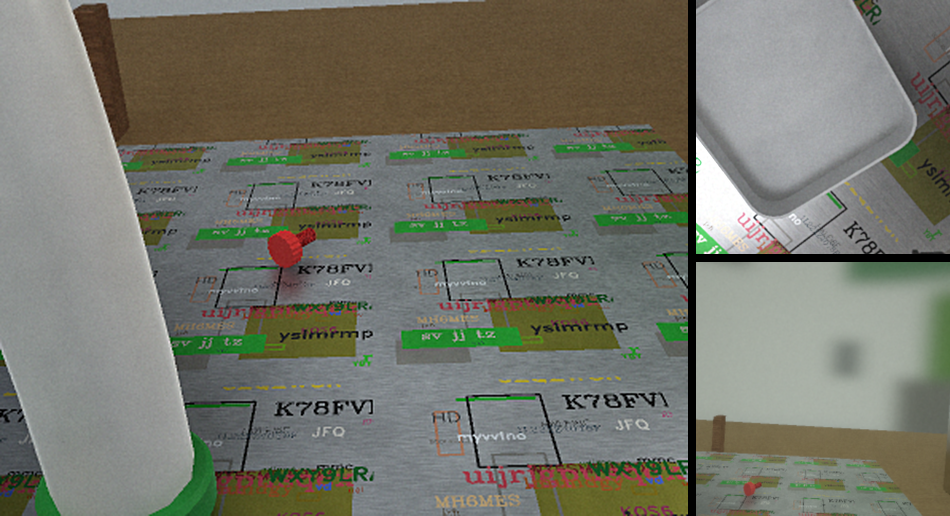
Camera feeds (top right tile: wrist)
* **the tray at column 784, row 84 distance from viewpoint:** 32.4 cm.
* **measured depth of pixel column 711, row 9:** 30.4 cm.
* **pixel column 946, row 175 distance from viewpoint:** 36.3 cm.
